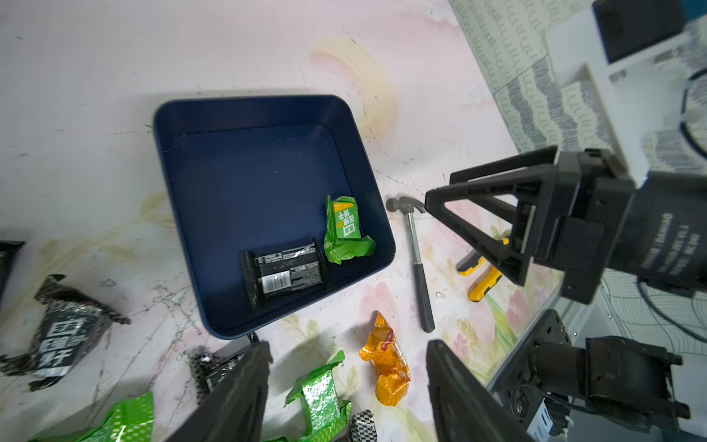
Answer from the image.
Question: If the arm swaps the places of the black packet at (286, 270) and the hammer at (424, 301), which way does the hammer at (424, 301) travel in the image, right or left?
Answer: left

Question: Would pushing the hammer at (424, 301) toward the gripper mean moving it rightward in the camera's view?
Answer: no

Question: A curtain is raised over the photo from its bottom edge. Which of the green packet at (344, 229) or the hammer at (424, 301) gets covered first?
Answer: the hammer

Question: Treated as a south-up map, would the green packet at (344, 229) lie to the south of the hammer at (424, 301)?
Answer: yes

